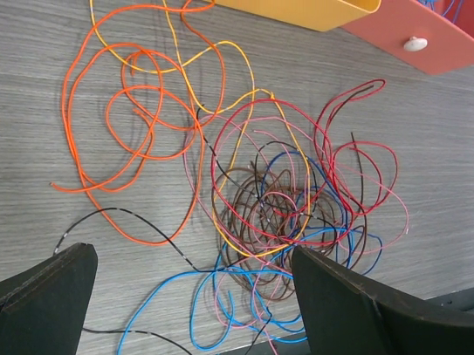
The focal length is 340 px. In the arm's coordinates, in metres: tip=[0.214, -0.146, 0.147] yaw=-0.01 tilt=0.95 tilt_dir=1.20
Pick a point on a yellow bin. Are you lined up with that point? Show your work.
Yellow bin: at (319, 15)
Spot straight below the gripper: (119, 232)
Offset right in the picture ≈ 0.172 m
Offset up in the picture ≈ 0.195 m
Picture right, in the arm's axes = (cos(yaw), sin(yaw)) = (cos(-0.01), sin(-0.01)) = (1.000, -0.010)
Picture up, in the arm's axes = (-sin(yaw), cos(yaw)) = (0.010, 1.000)
Move = offset right · picture right + offset up · picture up = 0.172 · (1.000, -0.010) + 0.195 · (0.010, 1.000) = (0.174, 0.193) m
Target = tip + move = (0.214, -0.146) + (0.174, 0.193) = (0.388, 0.047) m
Length of the move = √(0.174² + 0.193²) = 0.260 m
Lined up (within 0.02 m)? 0.260 ≥ 0.02, so no
